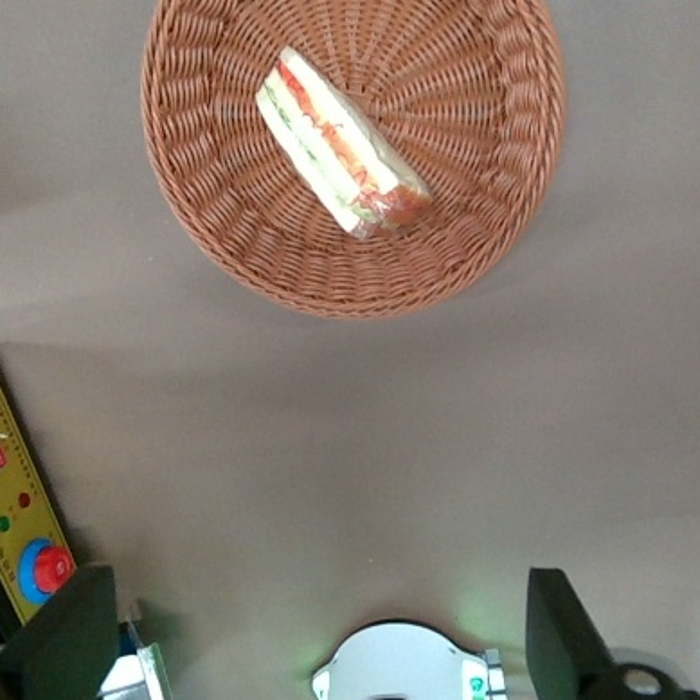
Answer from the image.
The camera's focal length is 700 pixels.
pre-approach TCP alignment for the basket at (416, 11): Right: 4.1 cm, up: 23.7 cm
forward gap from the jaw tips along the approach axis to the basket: 37.2 cm
